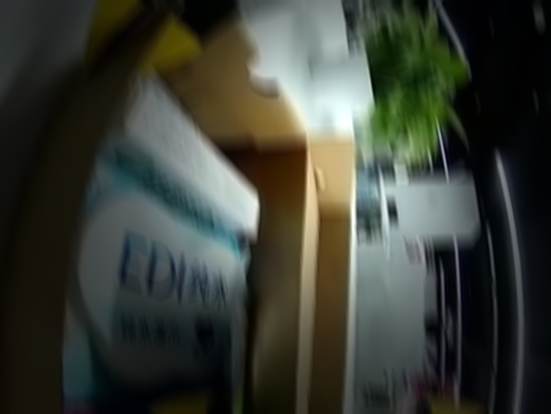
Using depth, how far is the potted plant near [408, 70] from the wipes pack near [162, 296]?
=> 0.597 metres
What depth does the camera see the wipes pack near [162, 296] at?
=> 0.120 metres
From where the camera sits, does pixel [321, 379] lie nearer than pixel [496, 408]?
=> yes
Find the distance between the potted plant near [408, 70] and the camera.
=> 0.525 metres
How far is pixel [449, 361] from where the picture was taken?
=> 4.293 metres
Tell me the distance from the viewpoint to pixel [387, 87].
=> 0.581 metres
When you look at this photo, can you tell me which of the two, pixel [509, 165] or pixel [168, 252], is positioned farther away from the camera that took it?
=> pixel [509, 165]
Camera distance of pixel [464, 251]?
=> 4.791 metres
